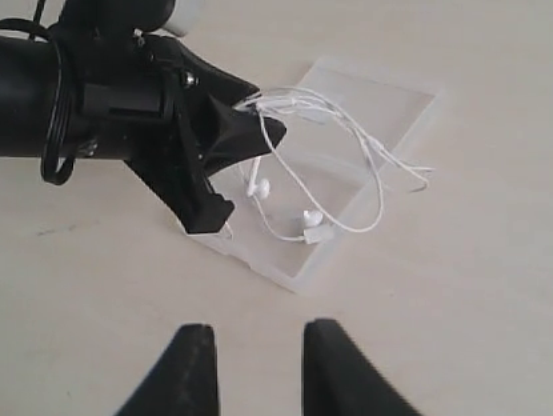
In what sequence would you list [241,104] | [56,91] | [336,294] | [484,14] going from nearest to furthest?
[56,91] → [241,104] → [336,294] → [484,14]

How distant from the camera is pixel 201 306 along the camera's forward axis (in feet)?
1.432

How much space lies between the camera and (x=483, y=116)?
18.45 inches

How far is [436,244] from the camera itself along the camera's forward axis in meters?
0.415

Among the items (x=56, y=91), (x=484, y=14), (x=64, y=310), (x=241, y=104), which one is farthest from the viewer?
(x=484, y=14)

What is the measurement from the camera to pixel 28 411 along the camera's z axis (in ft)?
1.402

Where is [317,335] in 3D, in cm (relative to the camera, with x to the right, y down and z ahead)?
(0.7, 2.1, 11.1)

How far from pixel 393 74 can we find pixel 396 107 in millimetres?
39

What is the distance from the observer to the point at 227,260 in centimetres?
45.4

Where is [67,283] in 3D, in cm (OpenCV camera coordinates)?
(-15.5, 5.6, 48.5)

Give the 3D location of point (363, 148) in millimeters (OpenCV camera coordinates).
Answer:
(63, -43, 478)

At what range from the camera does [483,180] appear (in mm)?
435

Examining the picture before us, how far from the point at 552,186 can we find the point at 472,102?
93mm

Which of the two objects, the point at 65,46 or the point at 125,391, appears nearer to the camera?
the point at 65,46

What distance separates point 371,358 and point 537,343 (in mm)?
88

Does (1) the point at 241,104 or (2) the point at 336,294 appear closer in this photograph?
(1) the point at 241,104

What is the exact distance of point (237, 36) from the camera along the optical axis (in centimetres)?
61.3

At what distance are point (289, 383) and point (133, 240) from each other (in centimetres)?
17.4

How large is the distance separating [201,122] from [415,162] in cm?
18.4

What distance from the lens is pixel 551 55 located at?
0.487 m

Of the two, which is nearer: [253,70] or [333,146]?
[333,146]

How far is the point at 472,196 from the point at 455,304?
79 millimetres

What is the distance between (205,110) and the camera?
1.101 ft
